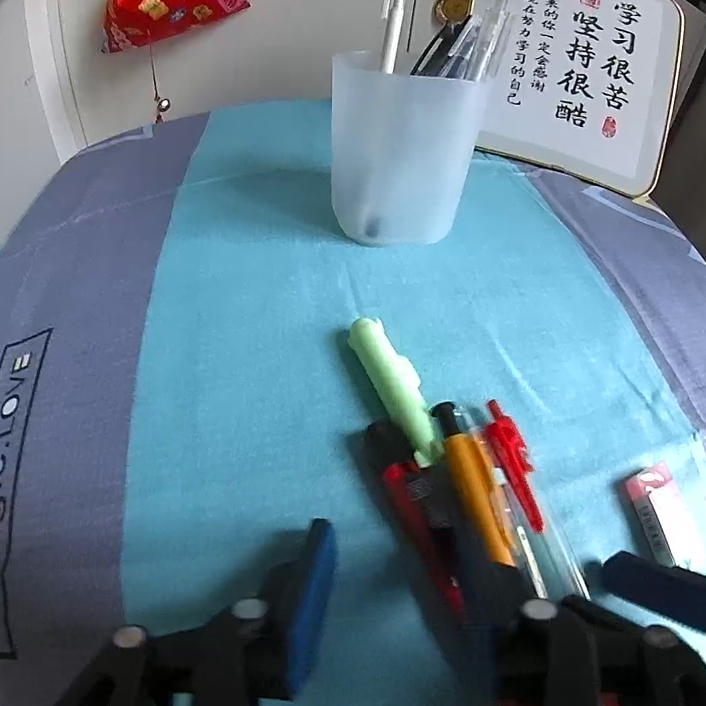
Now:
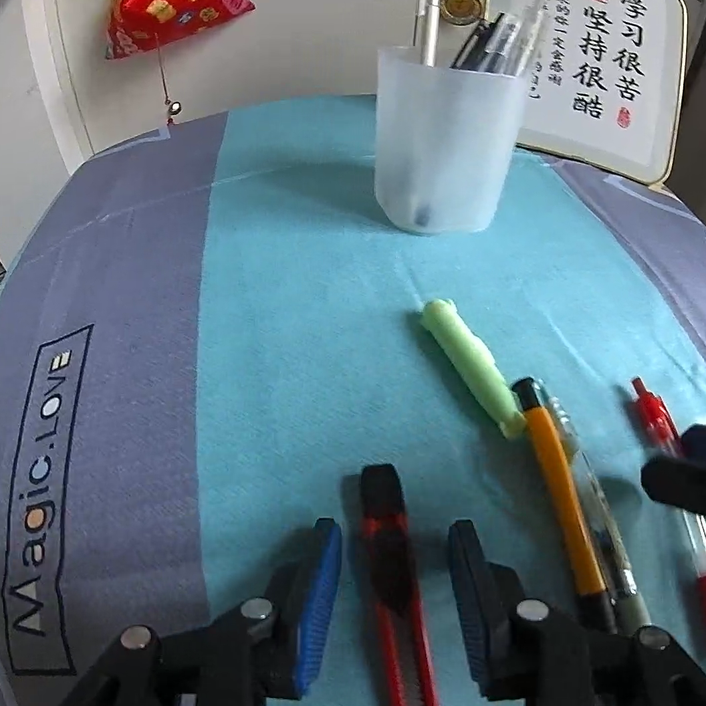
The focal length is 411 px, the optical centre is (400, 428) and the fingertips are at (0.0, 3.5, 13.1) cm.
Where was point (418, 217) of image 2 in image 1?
[368, 228]
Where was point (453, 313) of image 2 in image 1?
[378, 332]
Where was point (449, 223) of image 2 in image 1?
[401, 235]
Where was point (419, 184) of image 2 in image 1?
[370, 193]
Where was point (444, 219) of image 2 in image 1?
[396, 230]
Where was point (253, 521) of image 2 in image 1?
[172, 532]
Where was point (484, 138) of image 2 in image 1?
[439, 147]
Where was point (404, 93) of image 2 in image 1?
[357, 100]
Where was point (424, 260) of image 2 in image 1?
[370, 273]
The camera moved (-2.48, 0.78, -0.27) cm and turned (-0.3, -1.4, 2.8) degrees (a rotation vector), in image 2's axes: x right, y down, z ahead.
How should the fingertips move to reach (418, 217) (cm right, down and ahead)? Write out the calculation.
Match in image 1: (368, 228)
Lens distortion: too large to triangulate
Depth ≈ 19.2 cm
Right of the camera ≈ 0.9 cm
Down from the camera ≈ -10.9 cm
Offset = (right, down, depth) - fingertips = (0.9, -10.9, 19.2) - (0.0, 3.5, 13.1) = (0.9, -14.4, 6.1) cm
Between the fingers? no
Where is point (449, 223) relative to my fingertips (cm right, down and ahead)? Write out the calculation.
Match in image 1: (401, 235)
Lens distortion: too large to triangulate
Depth ≈ 19.6 cm
Right of the camera ≈ 2.6 cm
Down from the camera ≈ -10.8 cm
Offset = (right, down, depth) - fingertips = (2.6, -10.8, 19.6) - (0.0, 3.5, 13.1) = (2.6, -14.3, 6.5) cm
Between the fingers? no
